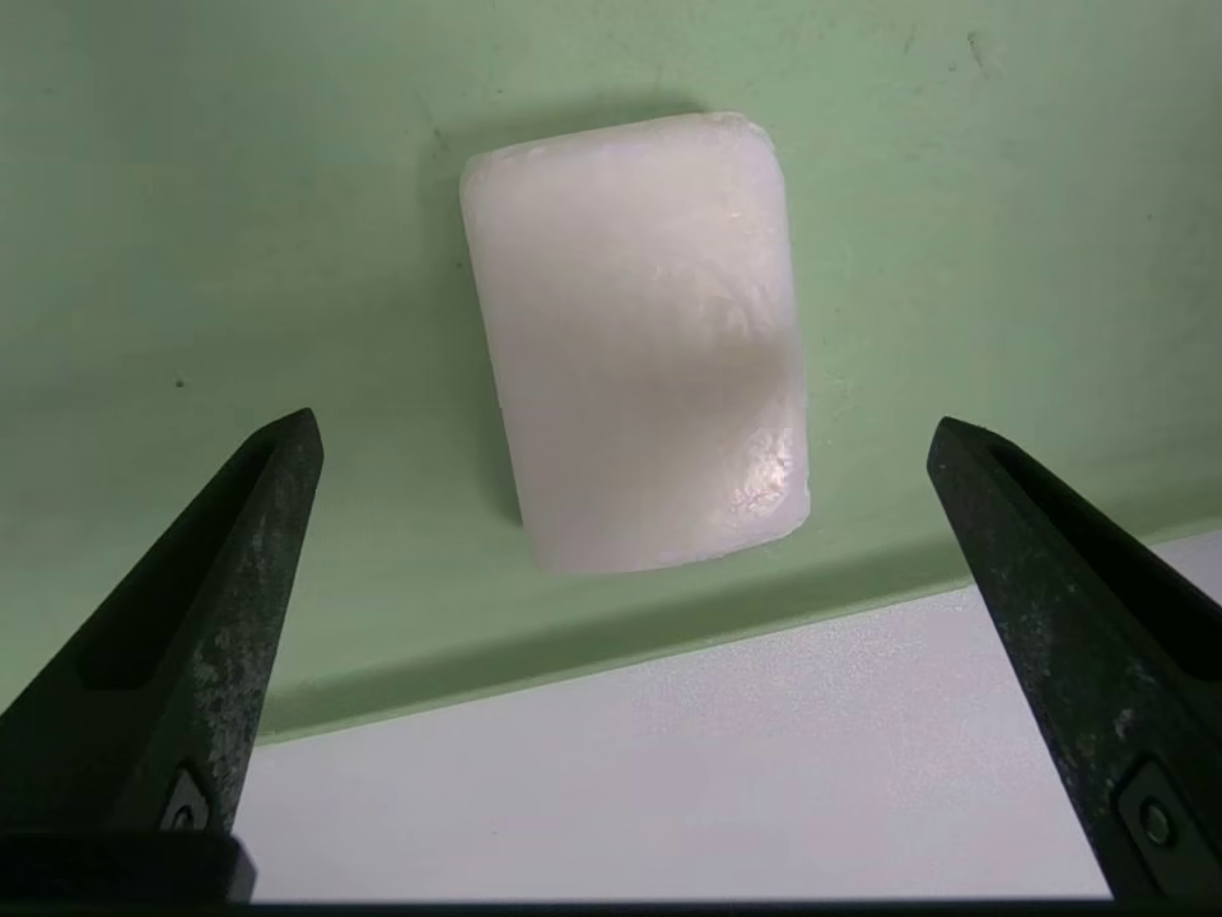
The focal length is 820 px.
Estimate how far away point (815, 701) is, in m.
0.212
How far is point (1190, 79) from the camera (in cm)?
17.1
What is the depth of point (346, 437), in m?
0.187
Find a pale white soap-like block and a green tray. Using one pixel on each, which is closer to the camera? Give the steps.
Pale white soap-like block: pixel (625, 218), depth: about 14.9 cm
Green tray: pixel (105, 233), depth: about 17.3 cm
Depths: 14.9 < 17.3
Closer to the camera: pale white soap-like block
